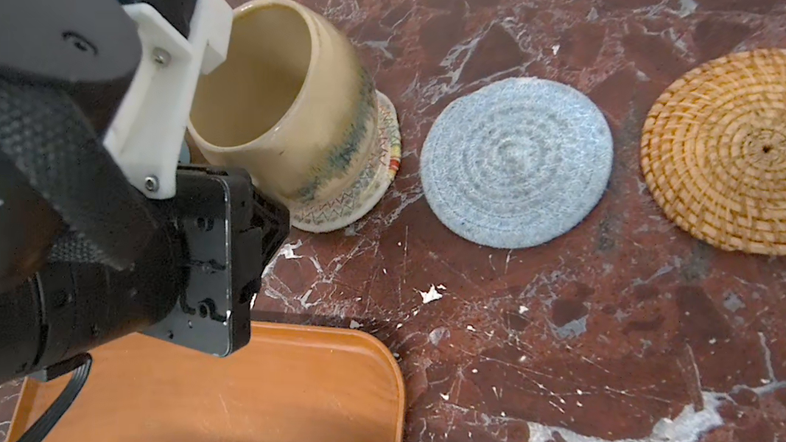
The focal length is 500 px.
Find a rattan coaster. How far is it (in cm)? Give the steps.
Position in the image: (779, 144)
Opposite edges: (780, 49), (780, 254)
Size in the image = 254 - 49 = 205 px
True size ~ 10.4 cm
Depth = focal length * true size / size in the image = 500 * 10.4 / 205 = 25.4 cm
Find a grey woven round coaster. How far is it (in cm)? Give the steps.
Position in the image: (518, 150)
Opposite edges: (481, 89), (554, 236)
Size in the image = sqrt((554 - 481)**2 + (236 - 89)**2) = 164 px
True size ~ 10.2 cm
Depth = focal length * true size / size in the image = 500 * 10.2 / 164 = 31.1 cm
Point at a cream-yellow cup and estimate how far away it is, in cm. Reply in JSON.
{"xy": [292, 116], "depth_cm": 23.7}
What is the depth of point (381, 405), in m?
0.282
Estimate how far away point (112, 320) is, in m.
0.171
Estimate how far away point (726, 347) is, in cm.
23.0
